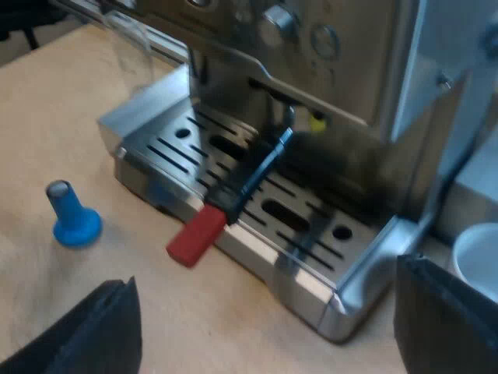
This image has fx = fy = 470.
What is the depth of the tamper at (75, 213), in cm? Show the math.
Real span ≈ 7.4 cm
Opposite edges: (70, 183), (81, 248)
Span in pixels = √((81 - 70)² + (248 - 183)²) = 66 px
Distance = focal length · real span / span in pixels = 470 · 7.4 / 66 = 52.7 cm
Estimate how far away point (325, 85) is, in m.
0.29
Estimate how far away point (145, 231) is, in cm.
53.2
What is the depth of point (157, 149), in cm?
53.5
